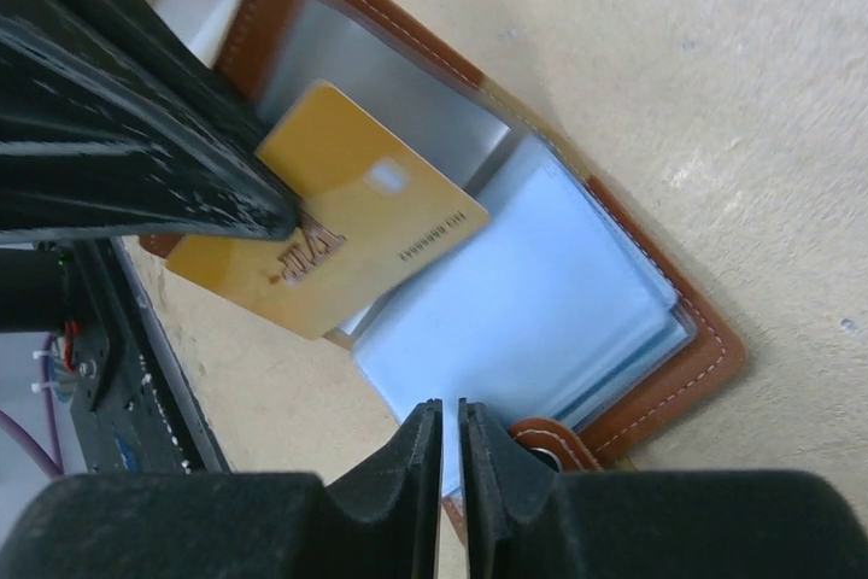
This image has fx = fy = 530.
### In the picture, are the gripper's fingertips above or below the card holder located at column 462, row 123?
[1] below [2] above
[1]

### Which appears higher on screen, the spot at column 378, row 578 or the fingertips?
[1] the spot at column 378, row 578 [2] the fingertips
[2]

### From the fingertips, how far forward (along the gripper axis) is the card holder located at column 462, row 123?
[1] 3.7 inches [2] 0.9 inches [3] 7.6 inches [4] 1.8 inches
[4]

